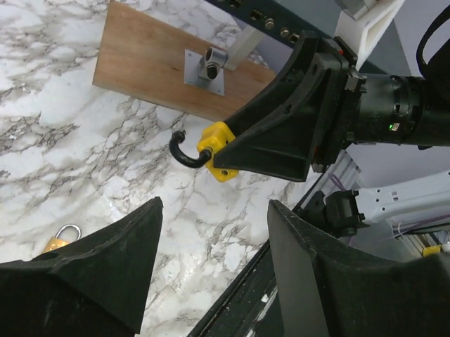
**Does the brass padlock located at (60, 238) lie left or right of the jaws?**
left

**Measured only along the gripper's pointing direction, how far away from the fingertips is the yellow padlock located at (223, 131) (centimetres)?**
11.1 centimetres

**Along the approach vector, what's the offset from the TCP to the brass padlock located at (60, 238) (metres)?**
0.094 metres

